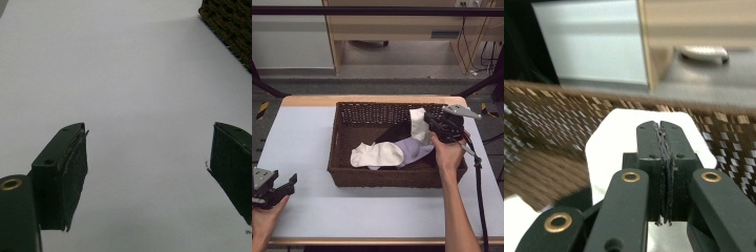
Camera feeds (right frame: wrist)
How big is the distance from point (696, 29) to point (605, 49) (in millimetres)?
599

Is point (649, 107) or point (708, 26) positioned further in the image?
point (708, 26)

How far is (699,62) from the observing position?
1822 millimetres

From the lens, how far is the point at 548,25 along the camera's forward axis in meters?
1.57

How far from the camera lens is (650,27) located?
1.34 meters

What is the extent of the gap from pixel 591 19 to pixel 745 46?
0.91 m

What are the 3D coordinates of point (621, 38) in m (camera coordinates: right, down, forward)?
(-0.055, -0.549, 1.429)

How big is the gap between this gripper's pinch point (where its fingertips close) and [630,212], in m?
0.06

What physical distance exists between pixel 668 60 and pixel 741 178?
1703 mm

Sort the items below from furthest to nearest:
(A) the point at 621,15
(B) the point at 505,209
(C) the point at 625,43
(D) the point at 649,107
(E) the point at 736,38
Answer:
(C) the point at 625,43 → (A) the point at 621,15 → (E) the point at 736,38 → (B) the point at 505,209 → (D) the point at 649,107

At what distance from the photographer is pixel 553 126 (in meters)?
0.34

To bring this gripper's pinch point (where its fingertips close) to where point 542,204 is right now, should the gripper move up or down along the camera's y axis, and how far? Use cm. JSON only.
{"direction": "down", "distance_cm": 9.3}

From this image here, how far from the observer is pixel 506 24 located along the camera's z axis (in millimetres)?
1326

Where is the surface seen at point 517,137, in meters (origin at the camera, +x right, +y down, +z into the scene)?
(-0.177, 0.017, 0.363)

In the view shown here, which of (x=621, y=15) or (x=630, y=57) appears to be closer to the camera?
(x=621, y=15)

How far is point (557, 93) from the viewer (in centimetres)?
28.1

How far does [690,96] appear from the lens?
4.933 ft

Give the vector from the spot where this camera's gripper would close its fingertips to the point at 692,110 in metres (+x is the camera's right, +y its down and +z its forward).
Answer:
(0.047, -0.021, 0.101)

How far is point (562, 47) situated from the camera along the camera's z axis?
1.65m

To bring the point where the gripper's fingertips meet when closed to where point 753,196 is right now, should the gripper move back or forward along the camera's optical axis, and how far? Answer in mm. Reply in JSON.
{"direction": "forward", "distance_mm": 141}

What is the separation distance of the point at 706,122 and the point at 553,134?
0.23 metres

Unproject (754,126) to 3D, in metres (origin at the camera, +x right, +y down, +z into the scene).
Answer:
(0.109, 0.000, 0.196)

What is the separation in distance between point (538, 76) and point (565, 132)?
1357 millimetres

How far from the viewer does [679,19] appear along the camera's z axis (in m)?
1.24

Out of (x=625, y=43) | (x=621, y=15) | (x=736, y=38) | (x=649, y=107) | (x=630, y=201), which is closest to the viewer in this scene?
(x=630, y=201)

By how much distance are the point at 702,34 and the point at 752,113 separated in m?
1.21

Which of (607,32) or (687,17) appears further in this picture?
(607,32)
